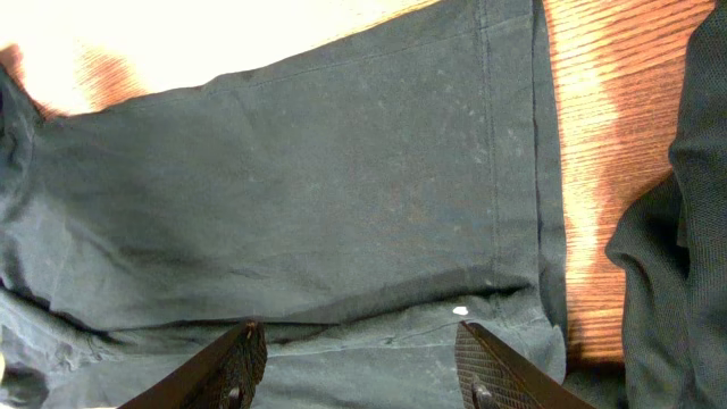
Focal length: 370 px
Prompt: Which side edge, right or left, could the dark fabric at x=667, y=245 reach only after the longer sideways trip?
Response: Left

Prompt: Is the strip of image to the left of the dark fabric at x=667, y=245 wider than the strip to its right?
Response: Yes

